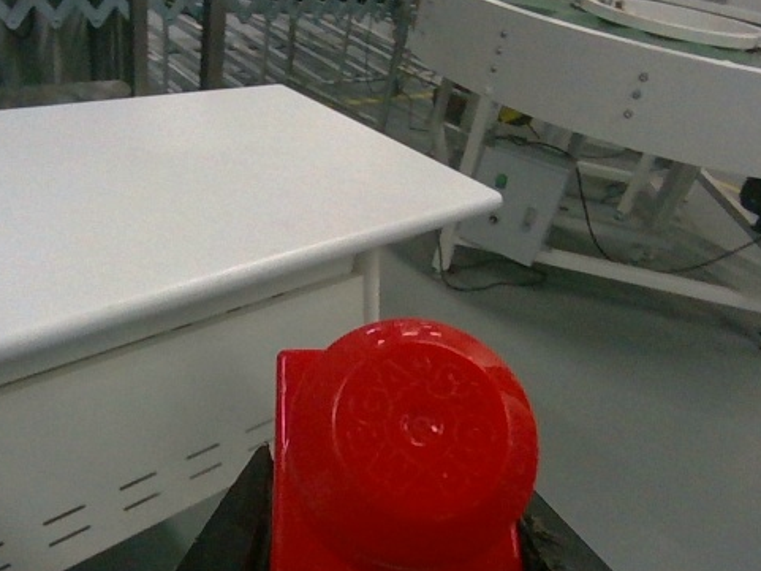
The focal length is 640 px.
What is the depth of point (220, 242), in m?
0.625
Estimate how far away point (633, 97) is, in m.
1.493
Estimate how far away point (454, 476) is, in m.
0.069
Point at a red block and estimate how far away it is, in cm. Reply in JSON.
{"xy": [402, 476], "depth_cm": 6.8}
